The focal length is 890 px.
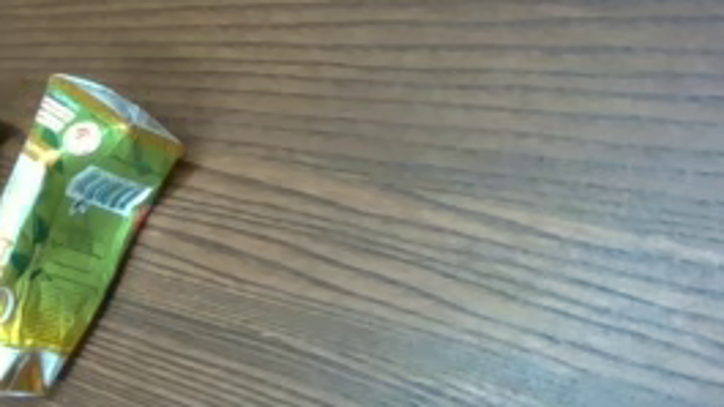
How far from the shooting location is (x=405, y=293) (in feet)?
1.17

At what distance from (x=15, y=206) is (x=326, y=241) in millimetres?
128

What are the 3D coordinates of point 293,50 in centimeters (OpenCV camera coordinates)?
(-3.1, -6.6, 39.4)

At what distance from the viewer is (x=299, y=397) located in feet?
1.17

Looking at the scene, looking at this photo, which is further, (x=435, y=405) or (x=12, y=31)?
(x=12, y=31)

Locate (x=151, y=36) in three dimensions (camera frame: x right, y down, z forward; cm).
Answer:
(-9.9, -7.8, 41.5)

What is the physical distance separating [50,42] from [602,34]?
25.1 centimetres

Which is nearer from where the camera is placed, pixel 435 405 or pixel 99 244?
pixel 435 405

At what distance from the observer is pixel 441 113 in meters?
0.37

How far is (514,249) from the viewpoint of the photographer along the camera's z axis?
0.35 meters

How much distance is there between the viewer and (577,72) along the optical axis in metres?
0.36

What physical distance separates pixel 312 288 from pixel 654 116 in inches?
5.53

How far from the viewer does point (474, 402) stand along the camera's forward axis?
1.116 ft

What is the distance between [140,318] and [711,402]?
22.3cm

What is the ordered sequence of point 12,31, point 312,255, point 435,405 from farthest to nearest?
point 12,31 > point 312,255 > point 435,405

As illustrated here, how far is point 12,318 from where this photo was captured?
342 millimetres

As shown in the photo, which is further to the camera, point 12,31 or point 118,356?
point 12,31

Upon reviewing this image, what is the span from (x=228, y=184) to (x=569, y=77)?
14.2cm

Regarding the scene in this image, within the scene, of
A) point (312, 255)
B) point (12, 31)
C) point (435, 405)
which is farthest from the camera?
point (12, 31)

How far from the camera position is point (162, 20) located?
16.37 inches

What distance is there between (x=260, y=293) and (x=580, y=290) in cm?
12.4

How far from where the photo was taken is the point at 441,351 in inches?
13.68

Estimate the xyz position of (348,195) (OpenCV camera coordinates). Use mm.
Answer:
(-7, -3, 372)
